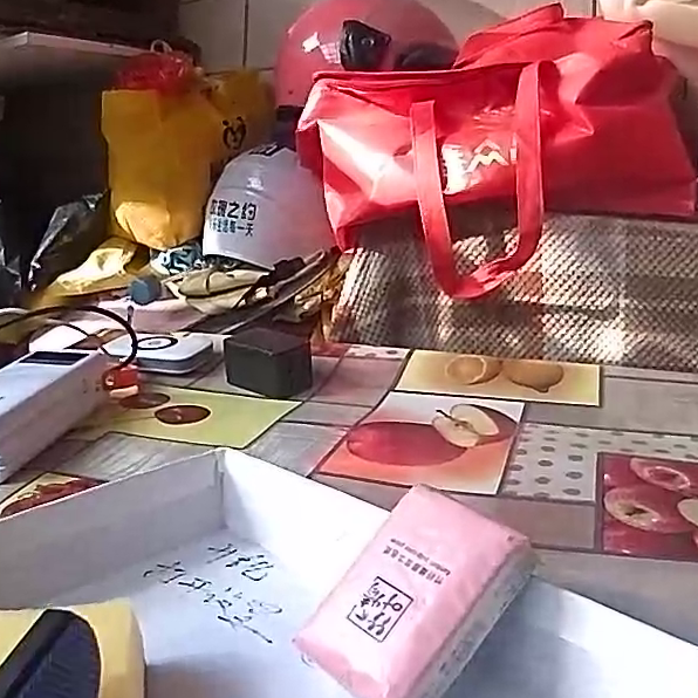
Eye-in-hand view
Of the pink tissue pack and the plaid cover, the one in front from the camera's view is the pink tissue pack.
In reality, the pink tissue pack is 7.0 cm wide.
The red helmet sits 78.8 cm from the camera.
